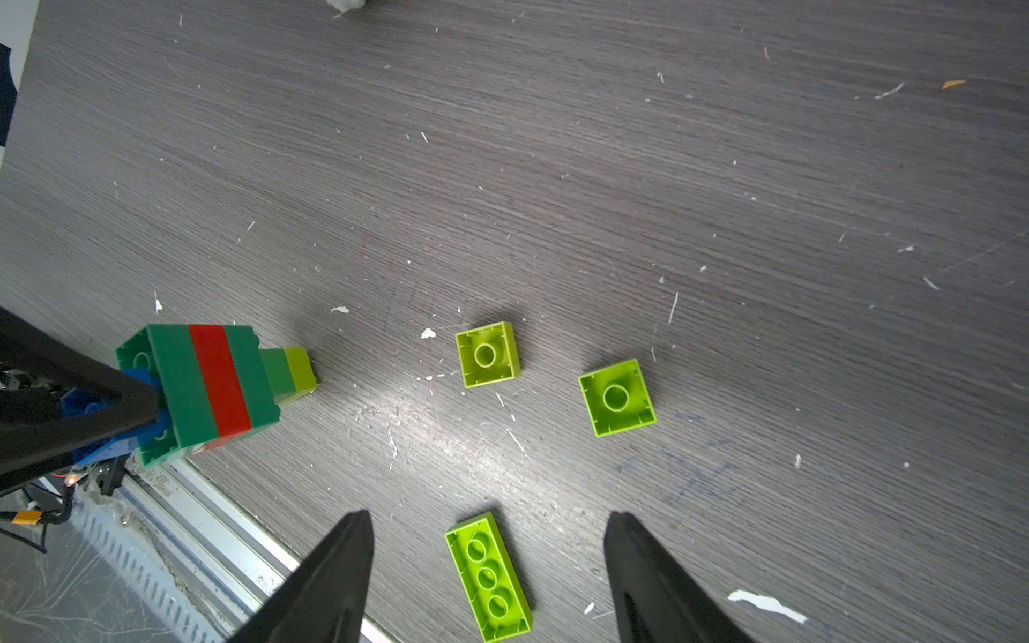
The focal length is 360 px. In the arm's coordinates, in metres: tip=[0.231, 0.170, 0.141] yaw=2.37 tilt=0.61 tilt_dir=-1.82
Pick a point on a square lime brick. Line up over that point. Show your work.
Square lime brick: pixel (488, 354)
Where the gripper would land: (568, 427)
Offset right in the picture ≈ -0.047 m
Offset up in the picture ≈ 0.041 m
Picture right, in the arm's axes = (cos(yaw), sin(yaw)) = (cos(2.37), sin(2.37)) = (-0.717, 0.697)
Picture up, in the arm's axes = (-sin(yaw), cos(yaw)) = (-0.697, -0.717)
Move = offset right × picture right + offset up × picture up = -0.047 × (-0.717, 0.697) + 0.041 × (-0.697, -0.717) = (0.005, -0.062) m
Target = tip + move = (0.231, 0.170) + (0.005, -0.062) = (0.236, 0.108) m
Distance to move = √(0.005² + (-0.062)²) = 0.062 m
Already lined up (within 0.02 m)? 0.062 ≥ 0.02, so no
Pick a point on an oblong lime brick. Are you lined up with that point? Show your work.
Oblong lime brick: pixel (488, 578)
Where the gripper would land: (568, 427)
Offset right in the picture ≈ -0.050 m
Offset up in the picture ≈ -0.089 m
Picture right, in the arm's axes = (cos(yaw), sin(yaw)) = (cos(2.37), sin(2.37)) = (-0.717, 0.697)
Picture up, in the arm's axes = (-sin(yaw), cos(yaw)) = (-0.697, -0.717)
Move = offset right × picture right + offset up × picture up = -0.050 × (-0.717, 0.697) + (-0.089) × (-0.697, -0.717) = (0.098, 0.029) m
Target = tip + move = (0.231, 0.170) + (0.098, 0.029) = (0.329, 0.199) m
Distance to move = √(0.098² + 0.029²) = 0.102 m
Lined up (within 0.02 m)? 0.102 ≥ 0.02, so no
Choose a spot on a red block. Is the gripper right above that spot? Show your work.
Red block: pixel (216, 383)
Where the gripper would land: (568, 427)
Offset right in the picture ≈ -0.188 m
Offset up in the picture ≈ 0.024 m
Picture right, in the arm's axes = (cos(yaw), sin(yaw)) = (cos(2.37), sin(2.37)) = (-0.717, 0.697)
Picture up, in the arm's axes = (-sin(yaw), cos(yaw)) = (-0.697, -0.717)
Move = offset right × picture right + offset up × picture up = -0.188 × (-0.717, 0.697) + 0.024 × (-0.697, -0.717) = (0.118, -0.148) m
Target = tip + move = (0.231, 0.170) + (0.118, -0.148) = (0.349, 0.022) m
Distance to move = √(0.118² + (-0.148)²) = 0.189 m
Lined up (within 0.02 m)? 0.189 ≥ 0.02, so no
